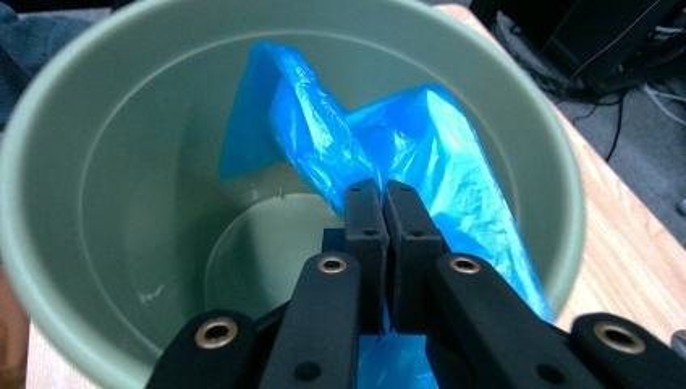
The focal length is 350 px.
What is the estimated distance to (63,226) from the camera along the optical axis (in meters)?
0.13

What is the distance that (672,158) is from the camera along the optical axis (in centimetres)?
135.6

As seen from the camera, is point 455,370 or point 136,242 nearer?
point 455,370

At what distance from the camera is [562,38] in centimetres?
137.5

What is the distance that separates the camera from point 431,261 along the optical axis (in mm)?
78

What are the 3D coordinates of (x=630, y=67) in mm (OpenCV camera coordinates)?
(1195, -530, 1442)

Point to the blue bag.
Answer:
(389, 153)

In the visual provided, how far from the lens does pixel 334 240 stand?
92mm

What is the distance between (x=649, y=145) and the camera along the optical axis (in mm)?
1382

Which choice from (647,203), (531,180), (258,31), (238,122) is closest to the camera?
(531,180)

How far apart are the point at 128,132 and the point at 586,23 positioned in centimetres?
160.7

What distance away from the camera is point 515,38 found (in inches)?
62.30

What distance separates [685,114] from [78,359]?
2.13m

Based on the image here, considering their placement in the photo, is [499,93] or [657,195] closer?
[499,93]

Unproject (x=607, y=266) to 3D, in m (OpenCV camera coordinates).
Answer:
(0.268, 0.072, 0.351)

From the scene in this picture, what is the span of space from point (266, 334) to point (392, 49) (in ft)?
0.58

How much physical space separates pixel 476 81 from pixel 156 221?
0.19m

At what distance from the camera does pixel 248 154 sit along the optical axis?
24.0 cm
